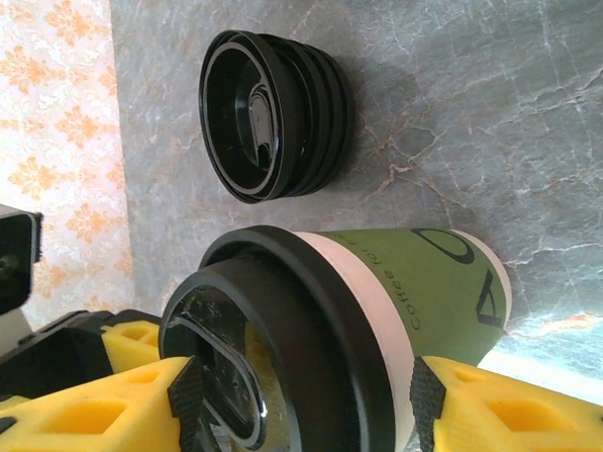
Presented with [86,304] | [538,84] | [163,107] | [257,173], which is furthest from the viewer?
[86,304]

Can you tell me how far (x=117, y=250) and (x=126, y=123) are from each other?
216mm

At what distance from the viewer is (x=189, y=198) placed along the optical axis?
40.2 centimetres

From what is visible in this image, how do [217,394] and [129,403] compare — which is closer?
[129,403]

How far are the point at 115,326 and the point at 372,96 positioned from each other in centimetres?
17.7

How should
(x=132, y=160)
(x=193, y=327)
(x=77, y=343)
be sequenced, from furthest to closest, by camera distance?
1. (x=132, y=160)
2. (x=77, y=343)
3. (x=193, y=327)

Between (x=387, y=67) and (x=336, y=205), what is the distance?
85 mm

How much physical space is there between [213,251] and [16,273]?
3.67 inches

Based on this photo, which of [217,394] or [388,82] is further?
[388,82]

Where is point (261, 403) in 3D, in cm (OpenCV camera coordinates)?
(-1.1, 4.8, 10.5)

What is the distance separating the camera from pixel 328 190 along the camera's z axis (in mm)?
253

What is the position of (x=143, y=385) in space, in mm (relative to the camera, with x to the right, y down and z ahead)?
(-30, 30, 75)

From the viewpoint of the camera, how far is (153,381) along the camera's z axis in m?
0.077

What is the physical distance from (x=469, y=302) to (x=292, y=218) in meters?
0.161

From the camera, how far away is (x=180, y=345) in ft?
0.439

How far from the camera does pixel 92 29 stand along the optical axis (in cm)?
57.3

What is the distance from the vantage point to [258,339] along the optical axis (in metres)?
0.104

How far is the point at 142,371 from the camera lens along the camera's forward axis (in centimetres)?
8.1

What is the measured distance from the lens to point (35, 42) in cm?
53.1

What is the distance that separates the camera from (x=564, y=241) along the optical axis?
0.157 metres

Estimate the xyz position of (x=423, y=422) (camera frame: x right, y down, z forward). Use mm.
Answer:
(27, 43, 85)

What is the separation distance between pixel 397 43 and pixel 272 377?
6.96 inches

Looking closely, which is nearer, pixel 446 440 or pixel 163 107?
pixel 446 440
